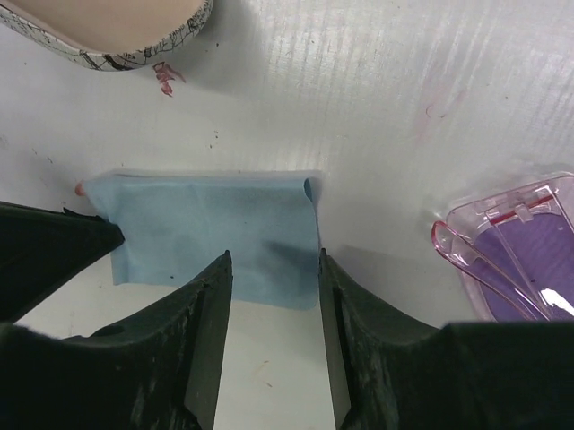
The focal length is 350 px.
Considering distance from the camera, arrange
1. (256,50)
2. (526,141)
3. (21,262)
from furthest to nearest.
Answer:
1. (21,262)
2. (256,50)
3. (526,141)

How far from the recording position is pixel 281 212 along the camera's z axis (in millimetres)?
160

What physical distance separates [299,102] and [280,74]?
1.3 cm

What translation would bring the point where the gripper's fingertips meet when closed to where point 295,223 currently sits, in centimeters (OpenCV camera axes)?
(0.9, -1.7, 1.0)

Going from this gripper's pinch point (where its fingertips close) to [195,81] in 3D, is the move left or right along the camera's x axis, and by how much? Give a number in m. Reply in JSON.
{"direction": "left", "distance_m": 0.036}

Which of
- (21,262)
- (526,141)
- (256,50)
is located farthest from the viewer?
(21,262)

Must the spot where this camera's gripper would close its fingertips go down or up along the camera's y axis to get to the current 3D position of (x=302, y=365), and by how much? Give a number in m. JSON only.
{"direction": "down", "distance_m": 0.058}

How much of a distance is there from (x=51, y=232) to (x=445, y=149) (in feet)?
0.600

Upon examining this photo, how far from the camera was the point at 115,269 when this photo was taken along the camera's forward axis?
21.2cm

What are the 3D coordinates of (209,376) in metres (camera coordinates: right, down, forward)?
(-0.023, 0.047, 0.103)

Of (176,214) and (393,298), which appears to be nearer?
(393,298)

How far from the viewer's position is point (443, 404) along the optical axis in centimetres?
3.8

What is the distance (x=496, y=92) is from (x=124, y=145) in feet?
0.556

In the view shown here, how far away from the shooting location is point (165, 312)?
87mm

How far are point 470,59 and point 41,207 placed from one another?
0.251 m

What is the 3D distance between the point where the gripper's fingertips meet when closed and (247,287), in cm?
3.9

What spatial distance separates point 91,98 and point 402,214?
6.51 inches

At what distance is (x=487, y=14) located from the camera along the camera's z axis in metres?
0.110

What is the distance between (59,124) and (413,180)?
7.56 inches

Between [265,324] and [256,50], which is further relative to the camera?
[265,324]

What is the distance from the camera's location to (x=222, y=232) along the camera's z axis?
176mm

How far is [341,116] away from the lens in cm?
13.7

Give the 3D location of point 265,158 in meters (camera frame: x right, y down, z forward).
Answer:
(-0.011, -0.026, 0.155)

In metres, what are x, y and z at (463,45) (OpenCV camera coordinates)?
(0.057, -0.057, 0.115)

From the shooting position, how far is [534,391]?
3.0 cm

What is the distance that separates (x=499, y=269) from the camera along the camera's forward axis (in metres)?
0.131

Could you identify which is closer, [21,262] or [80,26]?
[80,26]
